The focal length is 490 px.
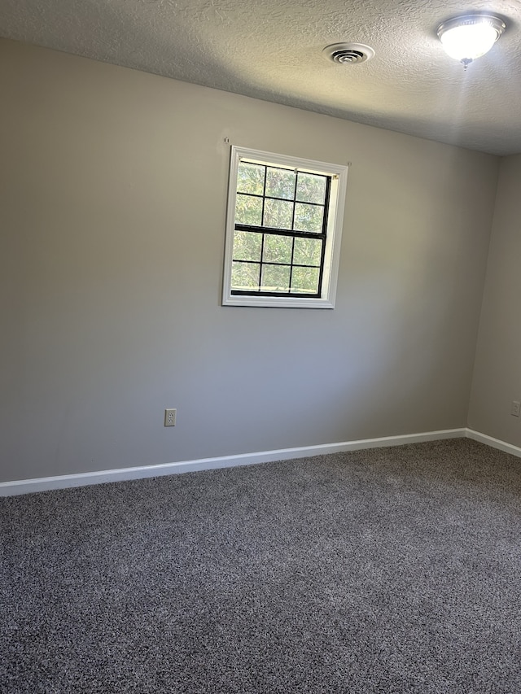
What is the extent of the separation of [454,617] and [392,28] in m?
2.53

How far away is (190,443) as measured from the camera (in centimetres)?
337

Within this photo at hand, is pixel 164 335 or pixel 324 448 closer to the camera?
pixel 164 335

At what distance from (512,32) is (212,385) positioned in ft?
8.12

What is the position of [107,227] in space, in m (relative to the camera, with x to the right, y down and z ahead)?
(-0.90, -0.70, 2.91)

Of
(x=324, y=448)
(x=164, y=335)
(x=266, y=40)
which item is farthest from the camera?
(x=324, y=448)

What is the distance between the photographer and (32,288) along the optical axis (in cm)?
278

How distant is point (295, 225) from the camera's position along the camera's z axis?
3551mm

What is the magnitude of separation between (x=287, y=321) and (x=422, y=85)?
167 centimetres

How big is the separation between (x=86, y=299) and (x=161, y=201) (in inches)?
29.5

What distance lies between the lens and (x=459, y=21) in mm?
2033

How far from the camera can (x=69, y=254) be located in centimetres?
284

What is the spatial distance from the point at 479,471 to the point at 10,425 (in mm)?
3230

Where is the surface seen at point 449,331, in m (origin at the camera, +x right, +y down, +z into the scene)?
(1.64, -0.13, 4.27)

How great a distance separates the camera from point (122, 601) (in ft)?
6.68

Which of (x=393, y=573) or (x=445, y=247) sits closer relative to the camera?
(x=393, y=573)

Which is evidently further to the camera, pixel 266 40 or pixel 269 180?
pixel 269 180

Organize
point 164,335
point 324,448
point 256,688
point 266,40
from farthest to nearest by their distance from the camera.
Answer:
point 324,448, point 164,335, point 266,40, point 256,688

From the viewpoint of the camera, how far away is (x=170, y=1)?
2.04m

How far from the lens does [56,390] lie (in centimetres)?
293

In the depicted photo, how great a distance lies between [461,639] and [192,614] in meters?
1.07

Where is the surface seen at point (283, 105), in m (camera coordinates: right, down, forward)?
(0.15, -1.60, 3.28)

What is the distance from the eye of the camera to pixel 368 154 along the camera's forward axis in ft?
11.9
